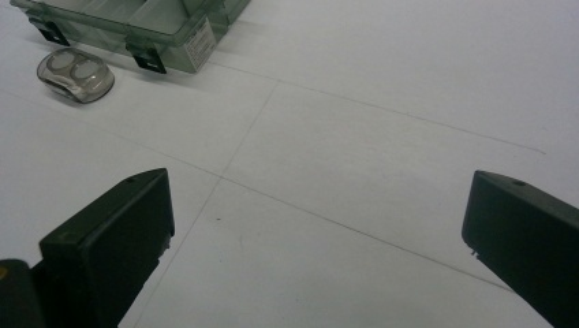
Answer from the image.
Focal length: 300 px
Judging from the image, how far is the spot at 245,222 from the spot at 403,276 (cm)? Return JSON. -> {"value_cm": 9.8}
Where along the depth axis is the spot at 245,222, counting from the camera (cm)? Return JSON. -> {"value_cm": 18.8}
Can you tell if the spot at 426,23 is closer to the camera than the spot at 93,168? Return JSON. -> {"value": false}
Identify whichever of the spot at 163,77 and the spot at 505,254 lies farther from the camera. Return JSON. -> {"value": "spot at 163,77"}
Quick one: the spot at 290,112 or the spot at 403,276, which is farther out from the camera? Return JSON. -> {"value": "spot at 290,112"}
